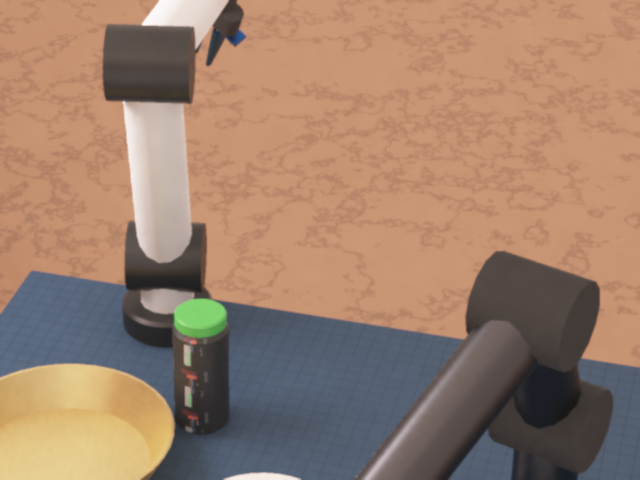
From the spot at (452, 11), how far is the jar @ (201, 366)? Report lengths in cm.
278
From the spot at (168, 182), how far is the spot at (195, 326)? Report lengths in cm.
17
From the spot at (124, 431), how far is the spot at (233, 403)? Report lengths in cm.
13
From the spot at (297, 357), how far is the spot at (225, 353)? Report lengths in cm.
19
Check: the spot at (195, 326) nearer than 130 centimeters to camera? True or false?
False
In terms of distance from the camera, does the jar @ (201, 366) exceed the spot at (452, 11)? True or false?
False
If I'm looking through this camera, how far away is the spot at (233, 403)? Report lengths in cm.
216
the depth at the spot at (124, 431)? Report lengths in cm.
211
